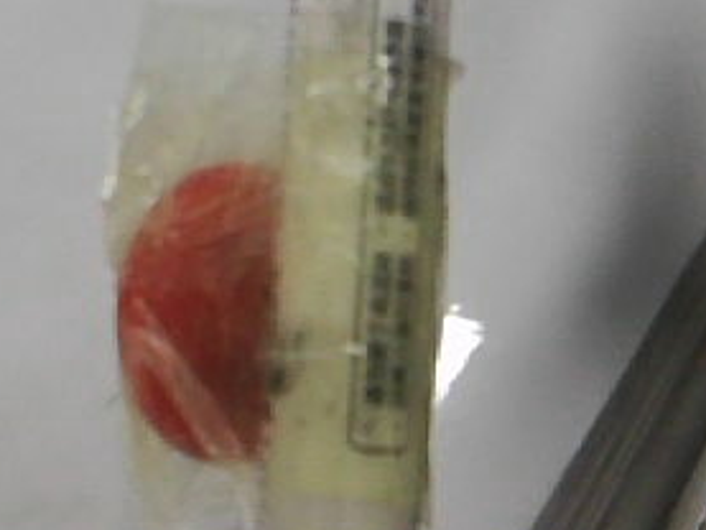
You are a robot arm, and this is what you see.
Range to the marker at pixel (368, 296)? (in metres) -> 0.102 metres
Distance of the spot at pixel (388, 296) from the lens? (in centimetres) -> 10.3 centimetres
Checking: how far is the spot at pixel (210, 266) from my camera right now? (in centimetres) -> 10.6 centimetres
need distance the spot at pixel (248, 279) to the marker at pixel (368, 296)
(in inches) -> 0.4 inches
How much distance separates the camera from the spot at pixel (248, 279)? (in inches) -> 4.2 inches
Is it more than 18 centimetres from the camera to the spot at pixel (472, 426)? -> Yep
